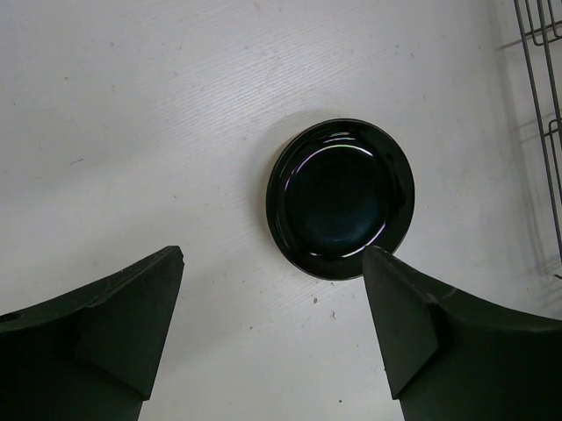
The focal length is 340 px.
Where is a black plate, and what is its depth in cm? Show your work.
Pixel: (340, 189)
Endpoints: (276, 242), (402, 153)
Apparent size = sqrt((402 - 276)^2 + (242 - 153)^2) = 154 px
Physical size ≈ 14.5 cm
Distance from the camera = focal length * physical size / apparent size = 340 * 14.5 / 154 = 32.0 cm
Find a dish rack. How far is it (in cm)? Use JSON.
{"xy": [539, 21], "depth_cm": 37.7}
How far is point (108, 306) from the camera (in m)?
0.088
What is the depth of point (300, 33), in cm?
31.2
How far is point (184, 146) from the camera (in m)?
0.299
